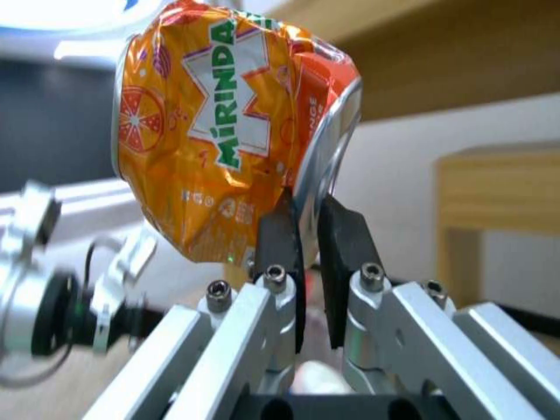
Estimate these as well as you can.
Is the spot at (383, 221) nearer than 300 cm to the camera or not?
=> yep
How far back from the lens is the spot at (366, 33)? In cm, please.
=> Roughly 54.5 cm from the viewpoint.
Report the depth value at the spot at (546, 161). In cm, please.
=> The depth is 37.4 cm.
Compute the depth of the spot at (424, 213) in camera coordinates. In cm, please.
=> Roughly 115.4 cm from the viewpoint.
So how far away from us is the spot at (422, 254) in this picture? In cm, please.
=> 117.8 cm.
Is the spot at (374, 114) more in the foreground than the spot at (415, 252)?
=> yep
